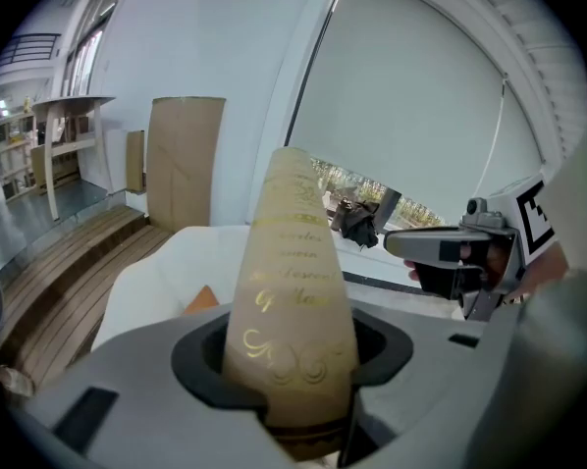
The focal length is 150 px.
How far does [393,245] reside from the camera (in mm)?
134

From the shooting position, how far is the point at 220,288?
1.589 ft

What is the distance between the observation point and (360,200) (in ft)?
3.733

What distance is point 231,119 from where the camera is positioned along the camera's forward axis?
2.132 feet

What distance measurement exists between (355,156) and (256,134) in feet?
2.111

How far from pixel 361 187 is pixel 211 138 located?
43.35 inches

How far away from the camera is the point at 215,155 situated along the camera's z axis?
748mm

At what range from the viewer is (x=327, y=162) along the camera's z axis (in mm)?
923

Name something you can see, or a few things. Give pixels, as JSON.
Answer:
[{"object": "book", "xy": [290, 275]}]

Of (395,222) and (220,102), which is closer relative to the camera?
(220,102)

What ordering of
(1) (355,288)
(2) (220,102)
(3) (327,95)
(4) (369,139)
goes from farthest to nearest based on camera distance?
1. (1) (355,288)
2. (4) (369,139)
3. (3) (327,95)
4. (2) (220,102)

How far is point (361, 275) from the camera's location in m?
1.137

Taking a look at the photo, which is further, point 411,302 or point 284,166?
point 411,302

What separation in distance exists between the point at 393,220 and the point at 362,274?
0.594 m

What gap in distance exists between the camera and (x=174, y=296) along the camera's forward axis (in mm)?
394

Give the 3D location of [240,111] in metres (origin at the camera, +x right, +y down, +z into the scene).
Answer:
(-0.289, -0.660, 0.628)

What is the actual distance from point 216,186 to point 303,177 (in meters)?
0.912

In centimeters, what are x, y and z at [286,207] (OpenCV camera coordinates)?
(-0.5, -1.9, 10.3)
